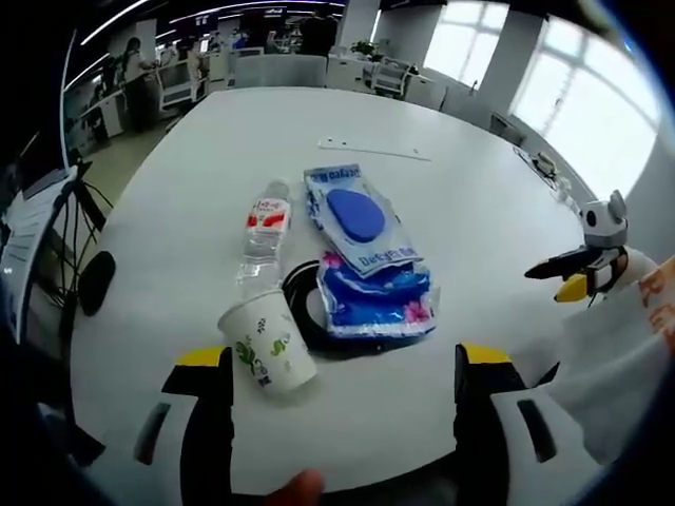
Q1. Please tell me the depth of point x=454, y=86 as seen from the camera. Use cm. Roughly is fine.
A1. 240 cm.

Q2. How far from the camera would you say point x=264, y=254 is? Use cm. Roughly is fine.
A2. 22 cm.

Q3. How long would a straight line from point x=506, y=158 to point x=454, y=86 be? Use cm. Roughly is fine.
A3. 276 cm.

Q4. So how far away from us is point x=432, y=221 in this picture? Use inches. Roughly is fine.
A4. 15 in.

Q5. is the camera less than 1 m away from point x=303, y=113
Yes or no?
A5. Yes.

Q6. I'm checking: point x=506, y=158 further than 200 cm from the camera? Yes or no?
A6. No.

